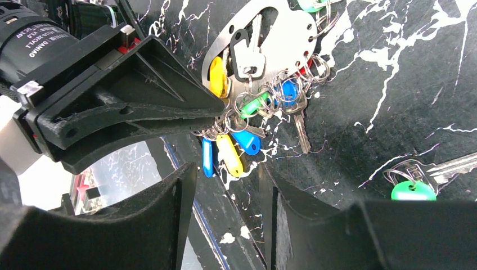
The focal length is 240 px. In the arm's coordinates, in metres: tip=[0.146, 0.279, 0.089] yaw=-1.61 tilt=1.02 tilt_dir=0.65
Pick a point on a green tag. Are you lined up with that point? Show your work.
Green tag: pixel (406, 191)
Where the gripper would land, going straight down: (293, 148)
Gap right in the picture ≈ 0.081 m
Gap up in the picture ≈ -0.014 m
Picture right, in the arm's axes = (cos(yaw), sin(yaw)) = (cos(-1.61), sin(-1.61)) = (-0.039, -0.999)
Picture up, in the arm's axes = (-sin(yaw), cos(yaw)) = (0.999, -0.039)
Move = gap right × picture right + gap up × picture up = 0.081 × (-0.039, -0.999) + (-0.014) × (0.999, -0.039) = (-0.017, -0.080) m
Goal = tip + move = (0.146, 0.279) + (-0.017, -0.080) = (0.129, 0.199) m
Distance to move = √((-0.017)² + (-0.080)²) = 0.082 m
Lined up (within 0.02 m)? 0.082 ≥ 0.02, so no
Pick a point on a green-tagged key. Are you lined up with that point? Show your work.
Green-tagged key: pixel (251, 108)
Where the gripper would land, going straight down: (293, 148)
Gap right in the picture ≈ -0.037 m
Gap up in the picture ≈ 0.033 m
Picture right, in the arm's axes = (cos(yaw), sin(yaw)) = (cos(-1.61), sin(-1.61)) = (-0.039, -0.999)
Picture up, in the arm's axes = (-sin(yaw), cos(yaw)) = (0.999, -0.039)
Move = gap right × picture right + gap up × picture up = -0.037 × (-0.039, -0.999) + 0.033 × (0.999, -0.039) = (0.034, 0.036) m
Goal = tip + move = (0.146, 0.279) + (0.034, 0.036) = (0.180, 0.315) m
Distance to move = √(0.034² + 0.036²) = 0.050 m
Lined up (within 0.02 m)? 0.050 ≥ 0.02, so no
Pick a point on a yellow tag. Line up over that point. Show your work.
Yellow tag: pixel (224, 142)
Where the gripper would land, going straight down: (293, 148)
Gap right in the picture ≈ -0.079 m
Gap up in the picture ≈ -0.003 m
Picture right, in the arm's axes = (cos(yaw), sin(yaw)) = (cos(-1.61), sin(-1.61)) = (-0.039, -0.999)
Picture up, in the arm's axes = (-sin(yaw), cos(yaw)) = (0.999, -0.039)
Move = gap right × picture right + gap up × picture up = -0.079 × (-0.039, -0.999) + (-0.003) × (0.999, -0.039) = (0.000, 0.079) m
Goal = tip + move = (0.146, 0.279) + (0.000, 0.079) = (0.146, 0.358) m
Distance to move = √(0.000² + 0.079²) = 0.079 m
Lined up to begin with (within 0.02 m)? 0.079 ≥ 0.02, so no
